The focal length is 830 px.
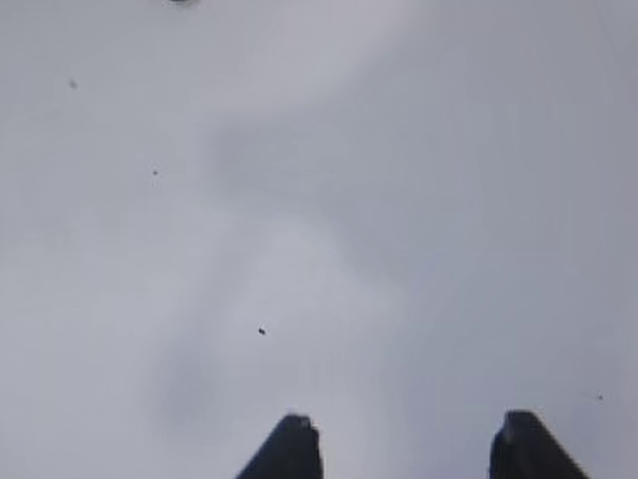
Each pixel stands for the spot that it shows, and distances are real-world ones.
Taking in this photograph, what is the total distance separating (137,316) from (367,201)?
76mm

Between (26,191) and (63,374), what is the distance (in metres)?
0.056

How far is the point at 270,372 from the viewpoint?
0.818ft

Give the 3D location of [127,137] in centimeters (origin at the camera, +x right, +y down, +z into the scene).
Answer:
(-5.7, -3.0, 25.9)

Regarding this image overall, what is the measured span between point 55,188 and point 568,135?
0.153 meters

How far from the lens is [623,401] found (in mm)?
233

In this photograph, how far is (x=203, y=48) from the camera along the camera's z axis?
10.13 inches

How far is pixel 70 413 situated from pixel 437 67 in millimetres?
149

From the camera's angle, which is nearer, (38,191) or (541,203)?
(541,203)

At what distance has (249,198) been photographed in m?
0.253

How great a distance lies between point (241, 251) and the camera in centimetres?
25.2

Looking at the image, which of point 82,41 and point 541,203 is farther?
point 82,41

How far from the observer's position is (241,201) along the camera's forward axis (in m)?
0.253

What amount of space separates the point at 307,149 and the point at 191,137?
35 mm

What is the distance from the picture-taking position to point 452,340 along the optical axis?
0.242m

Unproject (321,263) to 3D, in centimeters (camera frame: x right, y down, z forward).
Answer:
(0.1, 0.7, 24.9)

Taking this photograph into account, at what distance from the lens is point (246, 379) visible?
250mm

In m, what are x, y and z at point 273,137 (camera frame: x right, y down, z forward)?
(-0.013, -0.030, 0.253)

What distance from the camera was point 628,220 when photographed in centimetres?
23.6

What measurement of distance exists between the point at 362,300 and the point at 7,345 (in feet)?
0.349
